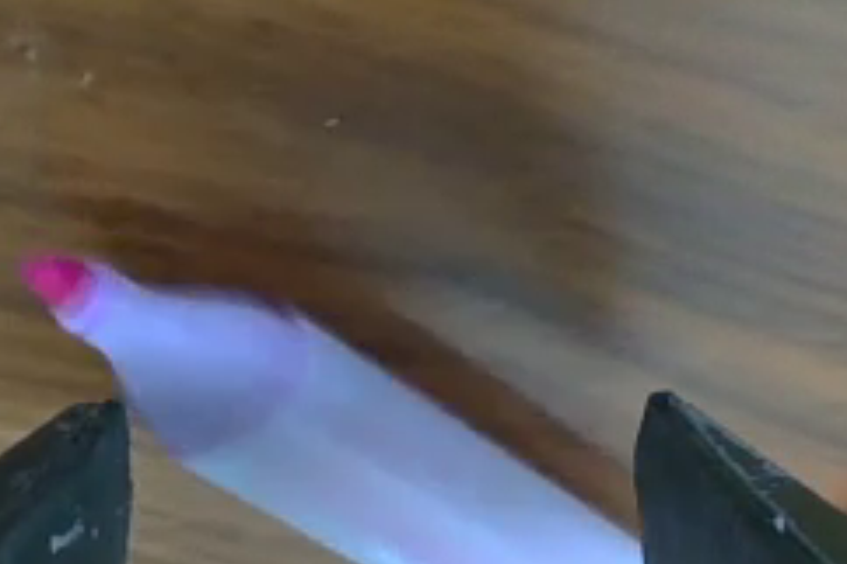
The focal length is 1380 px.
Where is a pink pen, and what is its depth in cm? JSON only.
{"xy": [250, 394], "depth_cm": 14.3}
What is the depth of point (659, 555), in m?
0.135
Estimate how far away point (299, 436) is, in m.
0.147
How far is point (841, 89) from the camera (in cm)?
14.3
